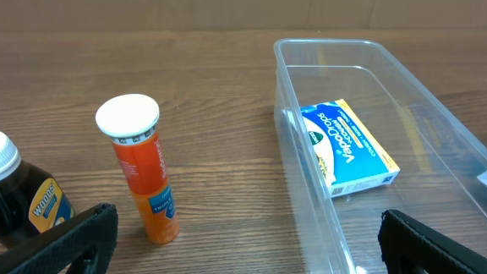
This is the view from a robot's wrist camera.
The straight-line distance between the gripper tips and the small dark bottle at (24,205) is 6.7 inches.
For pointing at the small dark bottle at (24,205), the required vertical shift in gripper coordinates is down.
